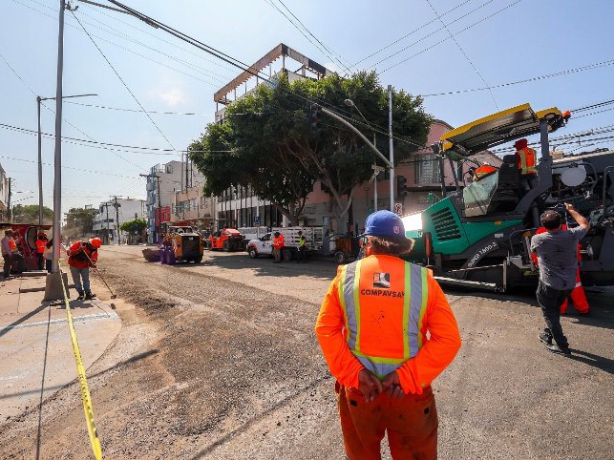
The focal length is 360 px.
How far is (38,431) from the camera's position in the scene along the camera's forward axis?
3137mm

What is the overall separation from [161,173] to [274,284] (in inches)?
2567

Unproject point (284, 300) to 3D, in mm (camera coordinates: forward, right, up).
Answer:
(8377, -529, -1643)

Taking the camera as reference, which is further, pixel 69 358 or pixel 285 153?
pixel 285 153

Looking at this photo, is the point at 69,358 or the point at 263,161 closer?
the point at 69,358

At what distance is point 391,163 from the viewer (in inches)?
669

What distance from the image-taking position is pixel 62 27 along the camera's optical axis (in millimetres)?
9504

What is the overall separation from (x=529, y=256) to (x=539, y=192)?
128 centimetres

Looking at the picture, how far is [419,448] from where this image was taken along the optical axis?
68.1 inches

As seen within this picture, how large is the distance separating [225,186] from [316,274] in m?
13.7

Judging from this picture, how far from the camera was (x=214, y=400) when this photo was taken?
3.50 meters

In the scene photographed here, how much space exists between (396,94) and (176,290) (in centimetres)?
1698

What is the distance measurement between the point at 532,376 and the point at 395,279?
3.03 metres

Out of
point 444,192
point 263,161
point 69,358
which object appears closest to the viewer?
point 69,358

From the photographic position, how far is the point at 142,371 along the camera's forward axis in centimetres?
436

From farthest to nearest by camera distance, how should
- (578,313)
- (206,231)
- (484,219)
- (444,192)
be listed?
1. (206,231)
2. (444,192)
3. (484,219)
4. (578,313)

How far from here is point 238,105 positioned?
73.5 ft

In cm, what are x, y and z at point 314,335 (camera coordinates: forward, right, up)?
(537, 12, -159)

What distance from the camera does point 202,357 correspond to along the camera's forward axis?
4.73 meters

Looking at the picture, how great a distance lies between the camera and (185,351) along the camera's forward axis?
5.01m

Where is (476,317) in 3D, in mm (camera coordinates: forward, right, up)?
(6106, 2984, -1530)

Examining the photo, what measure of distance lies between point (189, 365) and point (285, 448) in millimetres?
2172
